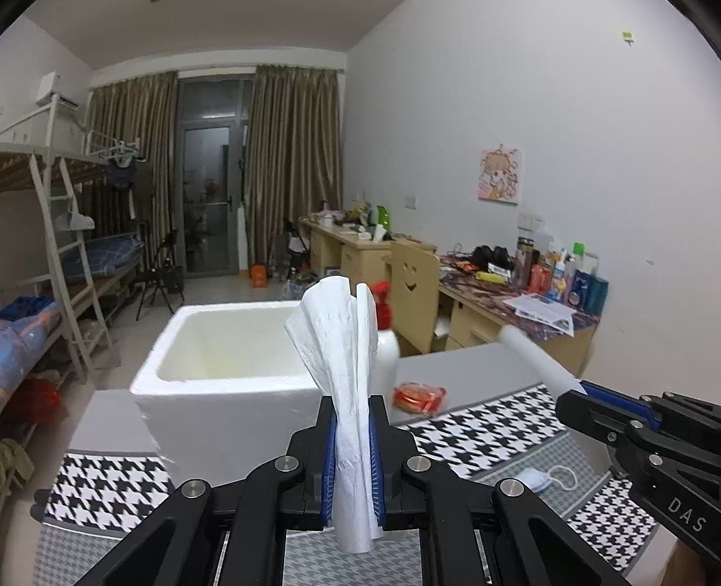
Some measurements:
Prompt: Distance of the spot at (143, 323) from camera < 500 centimetres? Return JSON.
Response: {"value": true}

Prompt: How far back from the lens is the spot at (230, 167), in centimeters? Return JSON.
Response: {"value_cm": 330}

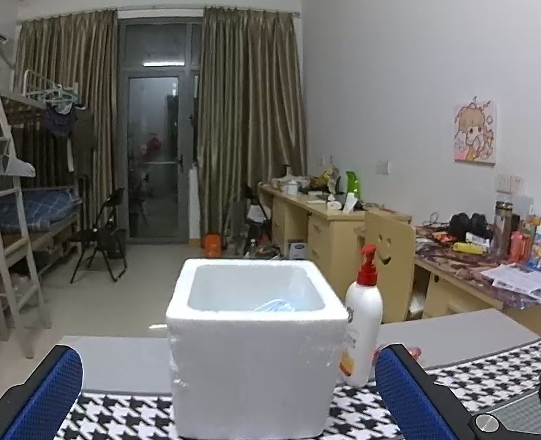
Prompt: Distance of the spot at (88, 101) from camera < 200 centimetres? Return JSON.
Response: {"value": false}

Prompt: How far back from the lens is the spot at (41, 251), in centimeters? Return JSON.
Response: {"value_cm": 270}

